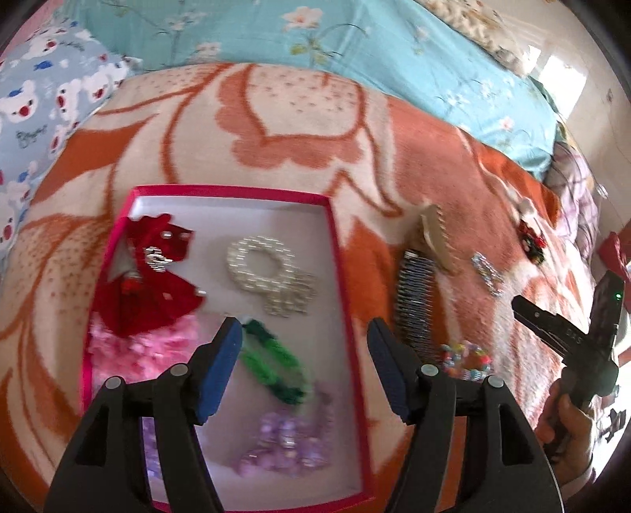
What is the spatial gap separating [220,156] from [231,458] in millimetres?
316

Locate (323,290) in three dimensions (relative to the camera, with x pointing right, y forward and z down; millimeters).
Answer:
(18, 220, 28)

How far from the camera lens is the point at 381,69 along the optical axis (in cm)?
34.5

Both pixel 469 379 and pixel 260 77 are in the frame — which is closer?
pixel 469 379

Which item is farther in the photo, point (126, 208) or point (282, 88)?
point (282, 88)

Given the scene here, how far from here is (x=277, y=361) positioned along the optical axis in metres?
0.17

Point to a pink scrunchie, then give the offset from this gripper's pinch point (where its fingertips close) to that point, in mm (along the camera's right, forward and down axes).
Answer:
(138, 351), offset (-102, -14, 22)

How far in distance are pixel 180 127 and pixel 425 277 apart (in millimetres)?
386

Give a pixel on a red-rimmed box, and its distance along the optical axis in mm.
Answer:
(338, 276), 213 mm

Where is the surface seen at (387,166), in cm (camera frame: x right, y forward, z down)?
(13.3, 35.4, -14.7)

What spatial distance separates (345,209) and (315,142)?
11.8 centimetres

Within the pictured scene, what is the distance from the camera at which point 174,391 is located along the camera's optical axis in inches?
2.39

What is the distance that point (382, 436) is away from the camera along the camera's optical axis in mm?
164

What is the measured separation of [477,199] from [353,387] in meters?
0.40

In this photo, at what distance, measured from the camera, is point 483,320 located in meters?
0.24

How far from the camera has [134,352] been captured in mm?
116

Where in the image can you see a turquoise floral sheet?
(315, 43)

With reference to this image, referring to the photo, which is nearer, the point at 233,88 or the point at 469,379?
the point at 469,379

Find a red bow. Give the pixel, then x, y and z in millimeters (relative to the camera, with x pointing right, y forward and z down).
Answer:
(152, 284), at (-107, 147, 18)

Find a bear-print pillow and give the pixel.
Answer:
(43, 103)

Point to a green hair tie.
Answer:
(272, 359)

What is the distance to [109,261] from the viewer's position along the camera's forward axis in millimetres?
163

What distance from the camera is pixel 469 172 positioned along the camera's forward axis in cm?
39.5
